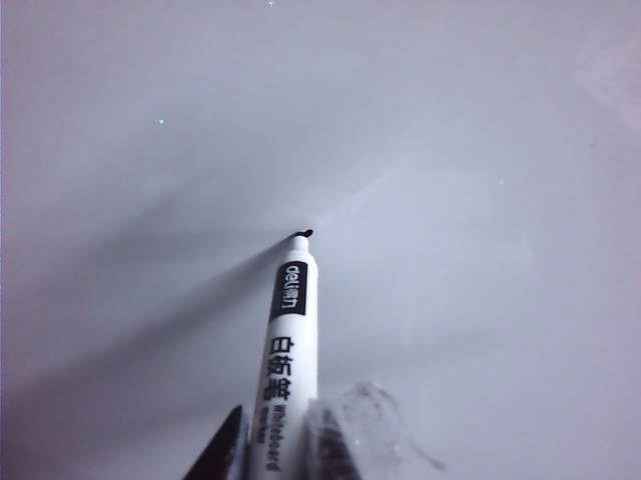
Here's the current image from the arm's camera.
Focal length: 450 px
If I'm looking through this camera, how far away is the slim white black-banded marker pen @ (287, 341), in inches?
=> ~4.8 inches
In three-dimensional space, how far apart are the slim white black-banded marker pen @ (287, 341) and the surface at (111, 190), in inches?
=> ~5.0 inches
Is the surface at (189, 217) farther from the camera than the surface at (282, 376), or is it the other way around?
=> The surface at (189, 217)
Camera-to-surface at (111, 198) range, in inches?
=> ~8.1 inches
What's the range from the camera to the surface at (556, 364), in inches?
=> ~7.4 inches
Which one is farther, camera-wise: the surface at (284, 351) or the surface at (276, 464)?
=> The surface at (284, 351)
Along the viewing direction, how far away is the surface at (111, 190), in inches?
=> ~8.0 inches
